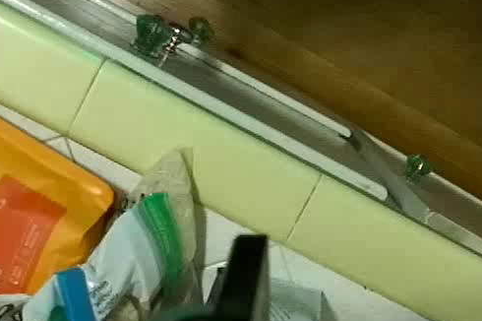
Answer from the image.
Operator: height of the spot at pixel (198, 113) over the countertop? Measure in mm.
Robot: 0 mm
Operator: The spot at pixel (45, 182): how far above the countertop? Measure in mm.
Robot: 30 mm
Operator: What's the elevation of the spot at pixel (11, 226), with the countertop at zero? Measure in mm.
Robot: 42 mm
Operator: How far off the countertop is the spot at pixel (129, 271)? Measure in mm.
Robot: 60 mm
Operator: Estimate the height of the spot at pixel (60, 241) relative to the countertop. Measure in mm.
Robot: 48 mm
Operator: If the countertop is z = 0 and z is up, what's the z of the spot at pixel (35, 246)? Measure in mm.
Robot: 47 mm
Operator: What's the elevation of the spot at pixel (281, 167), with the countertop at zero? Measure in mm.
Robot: 0 mm
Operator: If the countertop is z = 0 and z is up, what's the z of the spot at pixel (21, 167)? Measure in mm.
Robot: 26 mm
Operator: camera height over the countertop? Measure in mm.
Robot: 459 mm
